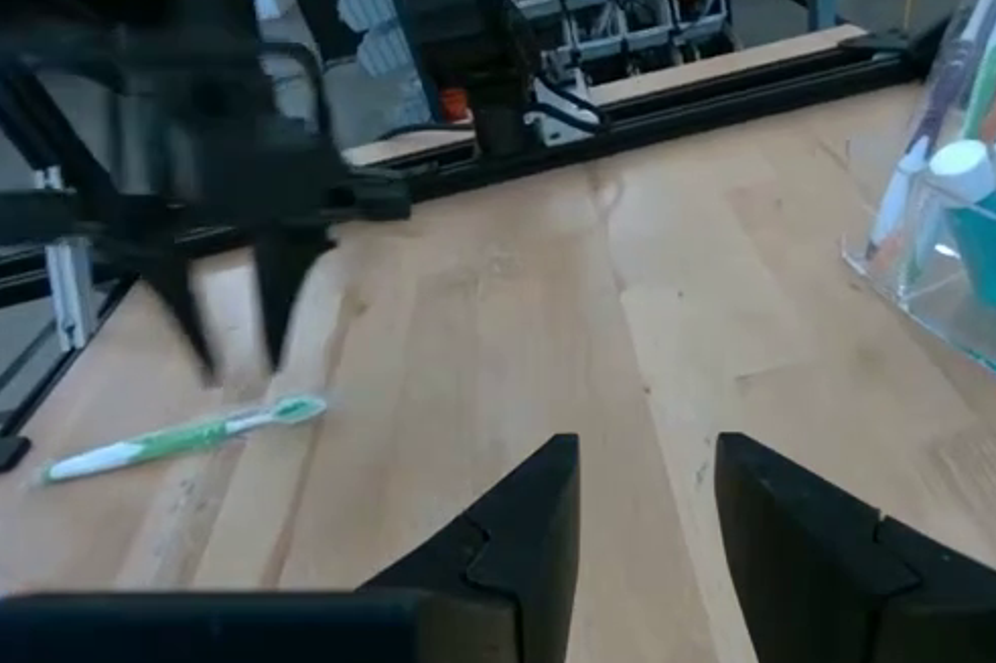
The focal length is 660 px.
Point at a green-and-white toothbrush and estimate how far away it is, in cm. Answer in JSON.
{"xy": [293, 410], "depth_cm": 38.2}
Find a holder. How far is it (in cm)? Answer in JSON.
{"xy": [982, 278], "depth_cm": 30.1}
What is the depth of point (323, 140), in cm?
27.1
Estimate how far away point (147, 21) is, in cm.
26.2
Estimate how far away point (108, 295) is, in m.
0.57
